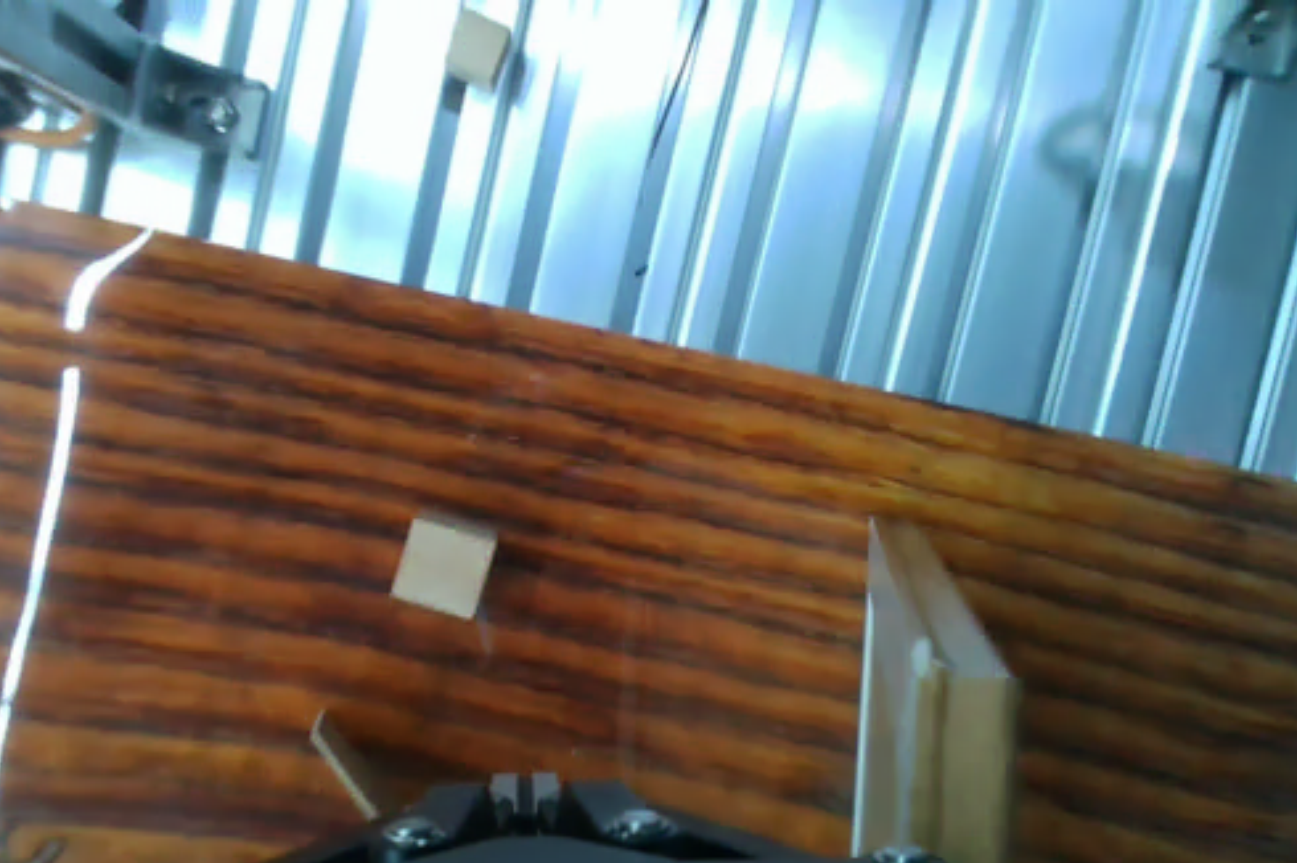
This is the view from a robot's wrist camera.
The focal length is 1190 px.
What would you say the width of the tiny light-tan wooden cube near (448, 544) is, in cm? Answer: Roughly 3.1 cm
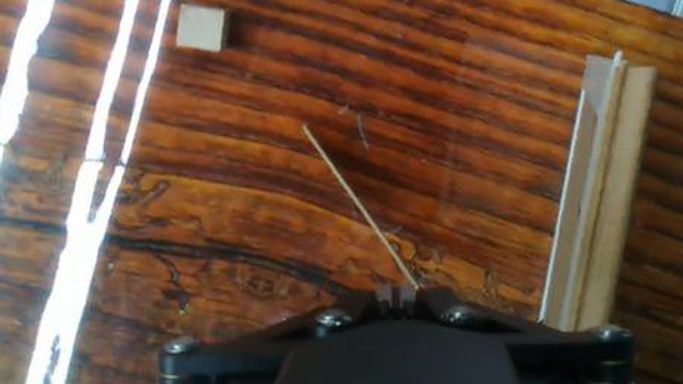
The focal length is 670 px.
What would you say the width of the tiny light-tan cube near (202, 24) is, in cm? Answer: Roughly 3.4 cm
